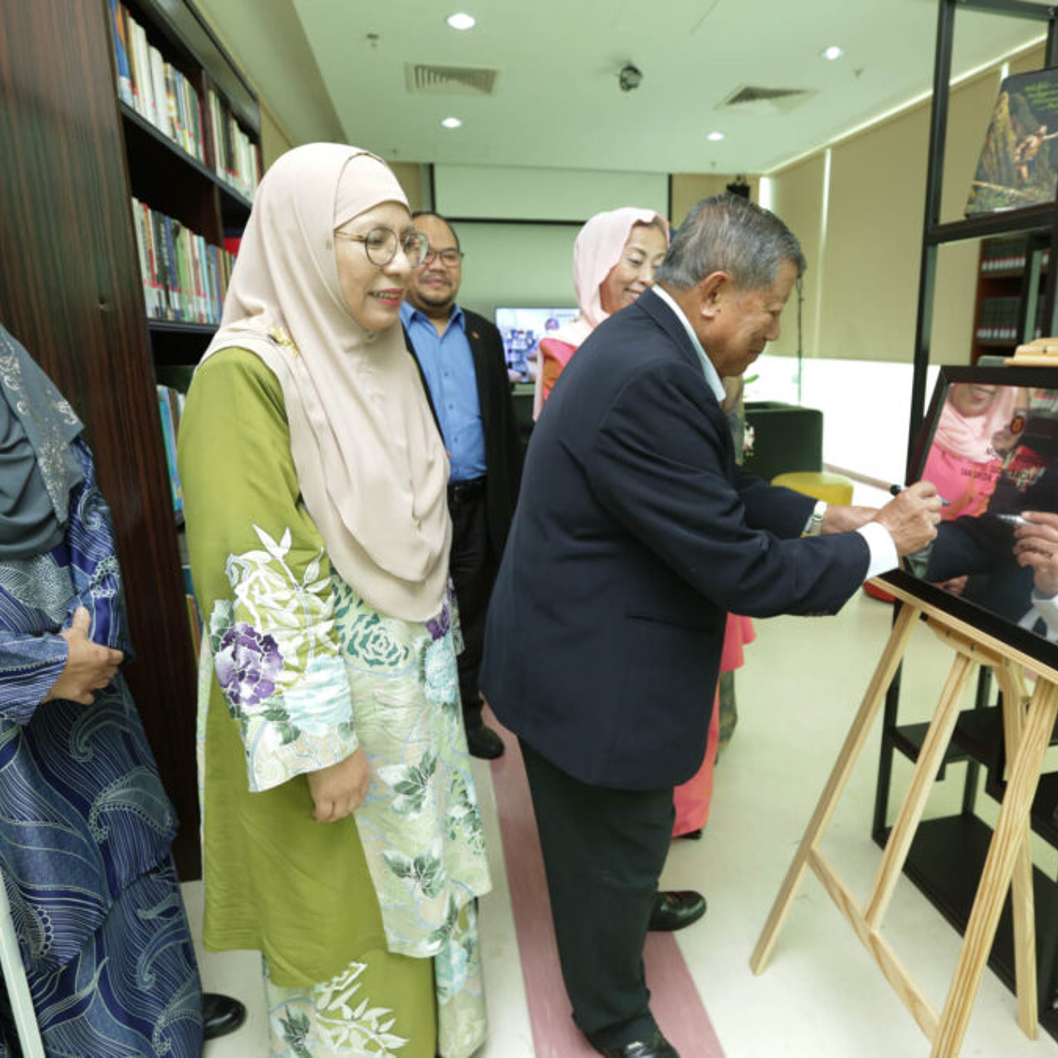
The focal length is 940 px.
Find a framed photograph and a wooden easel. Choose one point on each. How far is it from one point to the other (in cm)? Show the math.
Framed photograph: at (1054, 503), depth ≈ 161.0 cm
Wooden easel: at (897, 848), depth ≈ 182.1 cm
Gap in the image plane ≈ 69.4 cm
Depth gap = 182.1 - 161.0 = 21.1 cm
Distance = sqrt(gap in the image plane^2 + depth gap^2) = sqrt(69.4^2 + 21.1^2) = 72.5 cm
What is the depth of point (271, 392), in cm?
146.4
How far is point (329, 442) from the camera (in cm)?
153.1
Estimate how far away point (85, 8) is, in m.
1.97
